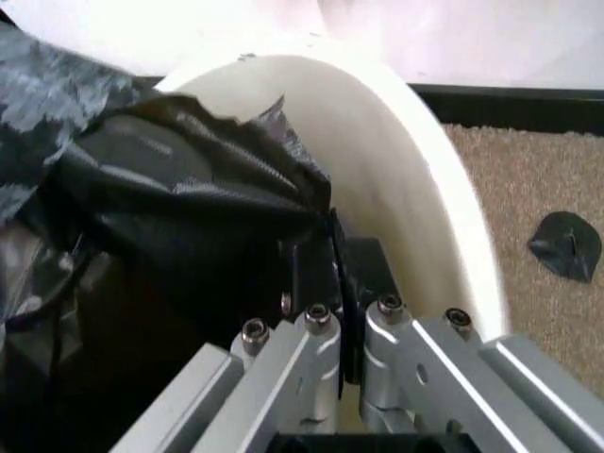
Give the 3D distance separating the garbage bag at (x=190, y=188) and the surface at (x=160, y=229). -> The distance is about 0.020 m.
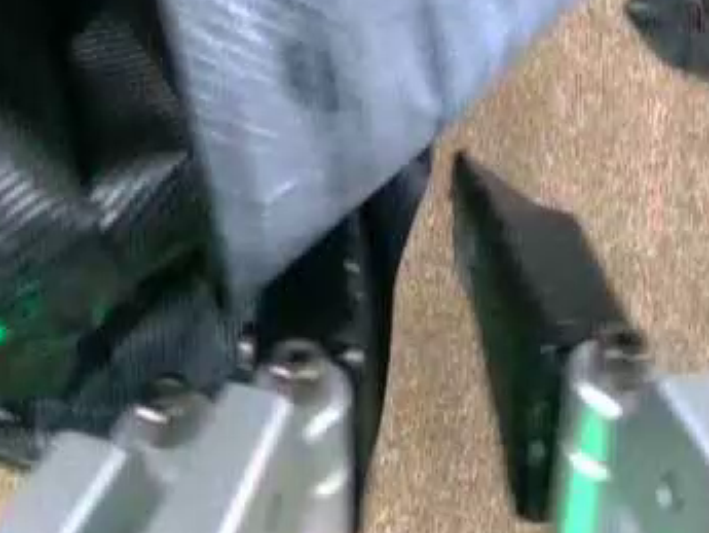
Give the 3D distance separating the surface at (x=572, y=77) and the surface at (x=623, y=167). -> The distance is about 0.050 m.
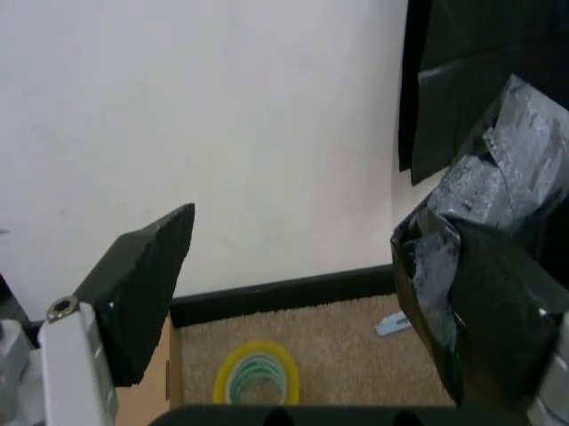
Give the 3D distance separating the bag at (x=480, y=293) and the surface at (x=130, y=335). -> The distance is about 0.104 m.
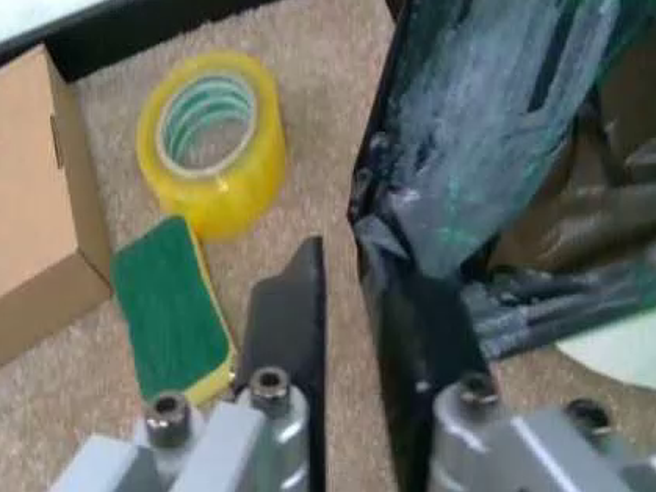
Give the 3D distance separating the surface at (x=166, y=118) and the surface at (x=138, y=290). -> The distance is about 0.115 m.
